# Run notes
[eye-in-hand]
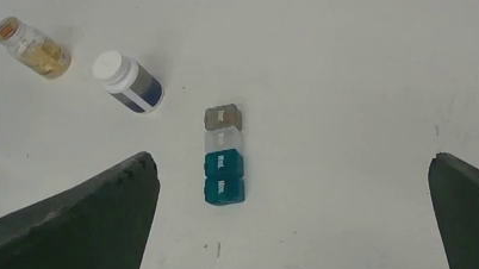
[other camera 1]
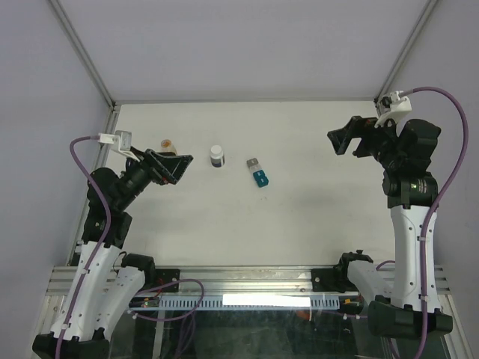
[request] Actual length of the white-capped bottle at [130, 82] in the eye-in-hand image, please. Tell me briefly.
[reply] around 9.2 cm
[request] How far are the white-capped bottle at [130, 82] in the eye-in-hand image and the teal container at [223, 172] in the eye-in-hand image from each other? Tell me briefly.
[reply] Best guess: 15.9 cm.
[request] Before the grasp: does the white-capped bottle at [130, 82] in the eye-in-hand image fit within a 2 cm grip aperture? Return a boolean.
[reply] False
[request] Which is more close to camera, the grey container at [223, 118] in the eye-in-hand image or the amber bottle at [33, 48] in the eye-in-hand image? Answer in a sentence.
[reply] It looks like the grey container is nearer.
